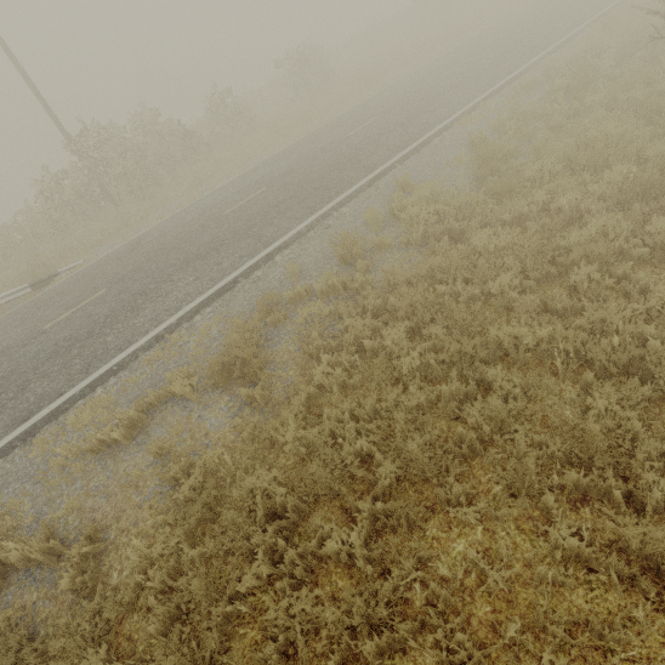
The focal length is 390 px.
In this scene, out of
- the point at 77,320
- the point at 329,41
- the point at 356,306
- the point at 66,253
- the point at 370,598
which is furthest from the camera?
the point at 329,41

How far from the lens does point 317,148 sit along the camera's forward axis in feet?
47.6

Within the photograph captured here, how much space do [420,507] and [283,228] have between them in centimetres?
795

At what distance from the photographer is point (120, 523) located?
4940mm

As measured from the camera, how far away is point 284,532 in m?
4.08

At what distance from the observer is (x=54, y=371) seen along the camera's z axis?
315 inches

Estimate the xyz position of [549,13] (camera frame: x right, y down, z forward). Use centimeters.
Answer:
(1069, -1575, 1968)

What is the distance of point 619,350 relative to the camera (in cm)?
425

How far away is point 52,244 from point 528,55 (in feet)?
69.0

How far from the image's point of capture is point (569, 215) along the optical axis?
22.6 ft

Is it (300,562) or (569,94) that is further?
(569,94)

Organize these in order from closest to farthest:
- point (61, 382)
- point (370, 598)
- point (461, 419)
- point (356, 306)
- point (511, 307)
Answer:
point (370, 598)
point (461, 419)
point (511, 307)
point (356, 306)
point (61, 382)

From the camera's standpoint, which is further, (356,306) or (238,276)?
(238,276)

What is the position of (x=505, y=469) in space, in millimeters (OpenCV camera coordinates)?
(1831, 1453, 4150)

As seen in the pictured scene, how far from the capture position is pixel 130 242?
44.2 feet

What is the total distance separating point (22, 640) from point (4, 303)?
13.2 meters

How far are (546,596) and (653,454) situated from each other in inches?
64.6

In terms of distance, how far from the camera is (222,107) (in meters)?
21.1

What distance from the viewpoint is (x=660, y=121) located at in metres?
8.36

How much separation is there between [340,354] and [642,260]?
15.0 feet

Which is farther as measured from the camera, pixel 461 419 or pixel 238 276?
pixel 238 276

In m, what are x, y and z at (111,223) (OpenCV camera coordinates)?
(-9.39, -4.59, 16.27)

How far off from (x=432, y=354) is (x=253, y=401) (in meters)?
2.75
